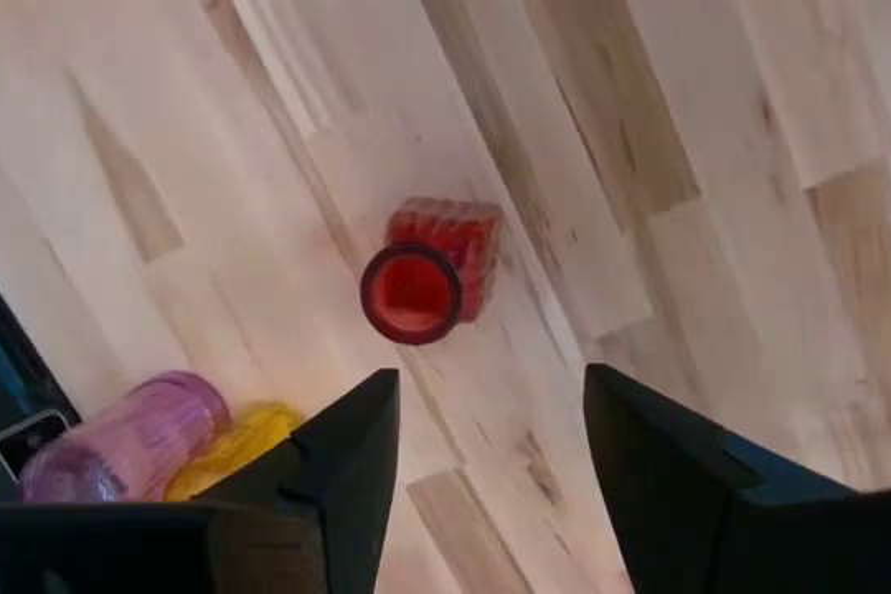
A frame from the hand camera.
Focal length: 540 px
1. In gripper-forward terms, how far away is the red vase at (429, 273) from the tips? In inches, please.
About 3.3 inches
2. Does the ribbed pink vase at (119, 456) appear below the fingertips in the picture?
Yes
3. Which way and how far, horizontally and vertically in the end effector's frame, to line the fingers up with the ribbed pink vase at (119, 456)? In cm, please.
Left: 17.2 centimetres / down: 11.1 centimetres
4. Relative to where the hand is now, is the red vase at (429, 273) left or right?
Left
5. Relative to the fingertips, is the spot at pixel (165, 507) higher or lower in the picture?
Lower
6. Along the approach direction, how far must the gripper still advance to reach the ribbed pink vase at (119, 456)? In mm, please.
About 124 millimetres
